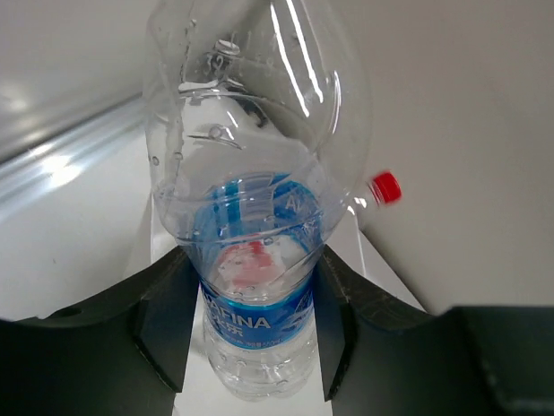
Q: Which has the larger distance to the camera, point (x=103, y=385) or point (x=270, y=349)?
A: Point (x=270, y=349) is deeper.
Q: Depth estimate for point (x=135, y=39), please.
A: Its depth is about 44.4 centimeters.
Q: Give me the depth of point (x=400, y=283).
A: 78.7 centimeters, roughly.
Q: Which is more close to camera, point (x=540, y=28) or point (x=457, y=60)?
A: Point (x=540, y=28), it seems.
Q: Distance of point (x=475, y=94) from the lens?
A: 47.4 centimeters or so.
